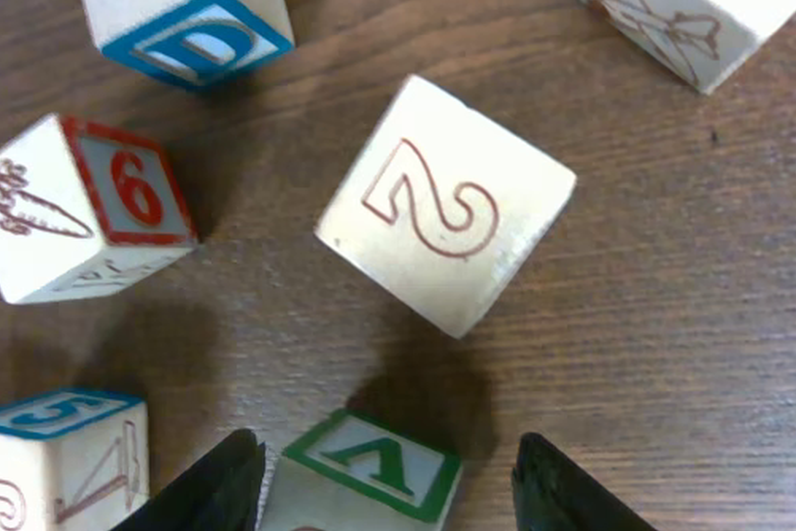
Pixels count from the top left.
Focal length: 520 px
Report fingertip-to-small green-lettered light-wood cube located at (x=363, y=490) range. In cm, please. Digits only.
1
